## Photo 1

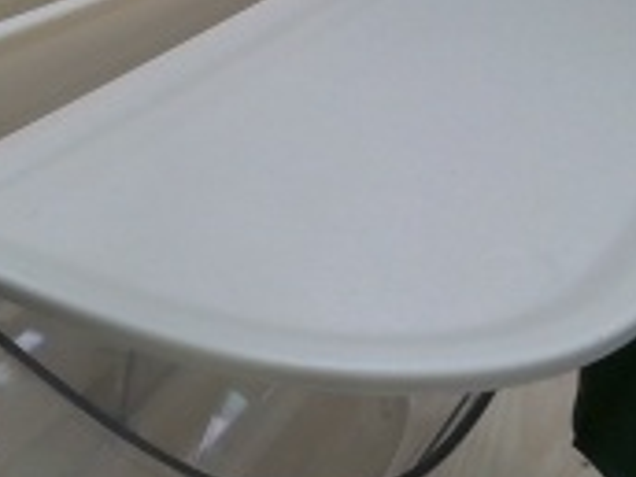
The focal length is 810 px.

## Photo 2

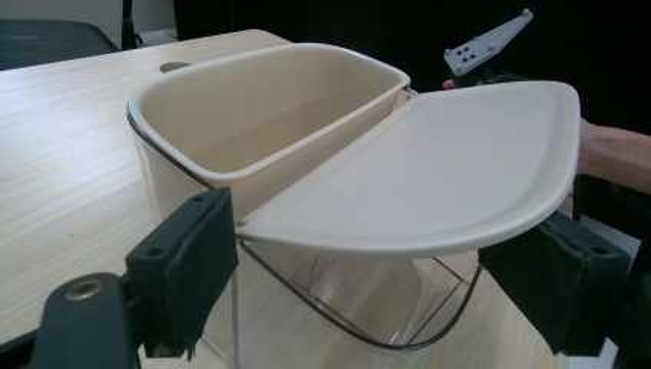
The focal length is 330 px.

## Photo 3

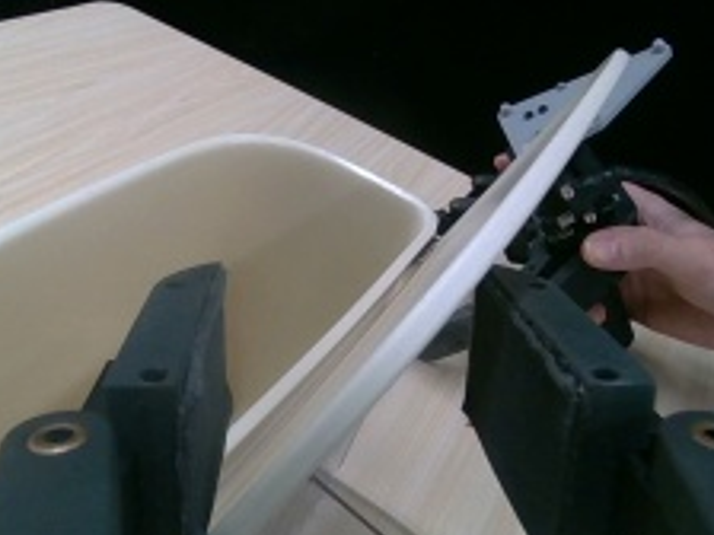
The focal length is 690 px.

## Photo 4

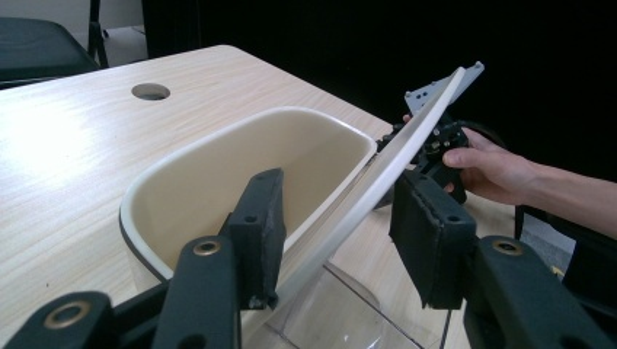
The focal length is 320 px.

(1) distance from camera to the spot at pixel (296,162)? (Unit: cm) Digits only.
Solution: 23.9
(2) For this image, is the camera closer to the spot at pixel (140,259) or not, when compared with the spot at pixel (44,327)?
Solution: no
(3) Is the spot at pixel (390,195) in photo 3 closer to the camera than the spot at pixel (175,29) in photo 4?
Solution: yes
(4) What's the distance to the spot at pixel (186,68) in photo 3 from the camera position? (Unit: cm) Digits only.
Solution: 57.4
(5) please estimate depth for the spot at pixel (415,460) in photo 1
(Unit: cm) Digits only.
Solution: 25.0
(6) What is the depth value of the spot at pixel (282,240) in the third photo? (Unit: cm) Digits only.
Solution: 23.6
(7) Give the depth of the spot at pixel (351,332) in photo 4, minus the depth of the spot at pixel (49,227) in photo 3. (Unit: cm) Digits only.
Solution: 9.3
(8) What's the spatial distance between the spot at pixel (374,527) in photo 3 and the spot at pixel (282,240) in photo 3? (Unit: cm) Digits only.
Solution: 13.4
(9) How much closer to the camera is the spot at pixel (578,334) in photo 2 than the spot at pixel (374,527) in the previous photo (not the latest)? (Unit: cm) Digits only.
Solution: 22.3
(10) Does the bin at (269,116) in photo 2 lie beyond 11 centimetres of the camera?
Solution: yes
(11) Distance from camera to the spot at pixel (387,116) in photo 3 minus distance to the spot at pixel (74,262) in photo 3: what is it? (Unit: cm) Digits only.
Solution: 87.9
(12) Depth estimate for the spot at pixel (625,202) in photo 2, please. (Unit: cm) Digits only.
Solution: 35.6
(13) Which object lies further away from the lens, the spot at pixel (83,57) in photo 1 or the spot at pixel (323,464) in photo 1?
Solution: spot at pixel (323,464) in photo 1
